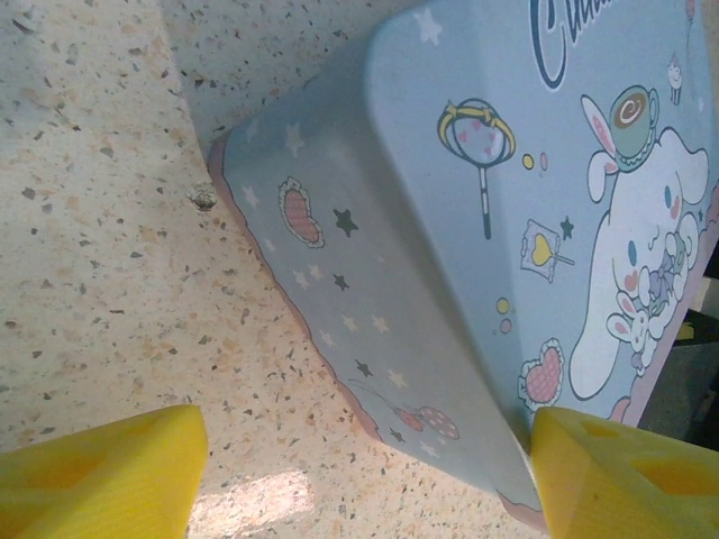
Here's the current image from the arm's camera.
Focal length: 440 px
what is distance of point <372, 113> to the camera About 7 cm.
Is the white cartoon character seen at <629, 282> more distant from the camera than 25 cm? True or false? False.
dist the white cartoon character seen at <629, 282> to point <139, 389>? About 14 cm.
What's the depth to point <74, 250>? About 11 cm.
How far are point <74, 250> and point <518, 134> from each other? About 11 cm.
